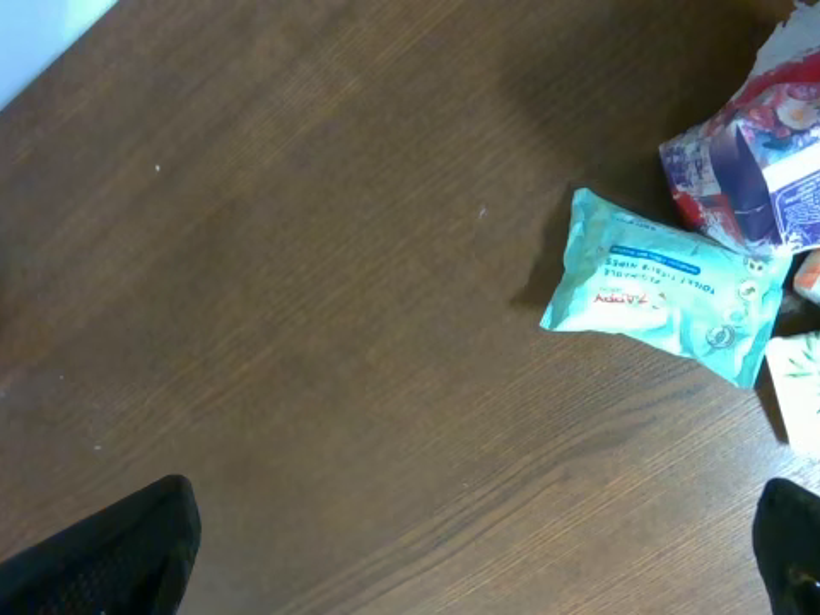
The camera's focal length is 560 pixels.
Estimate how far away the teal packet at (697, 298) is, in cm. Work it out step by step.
Actual size ≈ 11.6 cm
Endpoints: (564, 259), (772, 321)
Size in the image = sqrt((772 - 564)^2 + (321 - 259)^2) = 217 px
Depth = focal length * actual size / size in the image = 560 * 11.6 / 217 = 29.9 cm
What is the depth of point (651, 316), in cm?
31.5
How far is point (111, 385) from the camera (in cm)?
38.0
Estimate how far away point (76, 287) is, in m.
0.380
